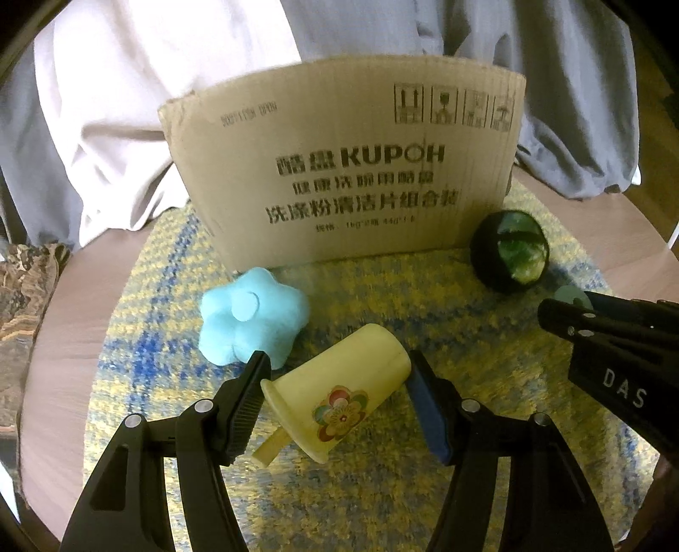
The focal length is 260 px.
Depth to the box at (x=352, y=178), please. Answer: 150 mm
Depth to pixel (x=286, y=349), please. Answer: 151 mm
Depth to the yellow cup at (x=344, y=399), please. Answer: 87 mm
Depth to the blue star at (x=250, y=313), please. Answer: 158 mm
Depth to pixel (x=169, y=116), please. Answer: 102 mm
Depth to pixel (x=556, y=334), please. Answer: 103 mm
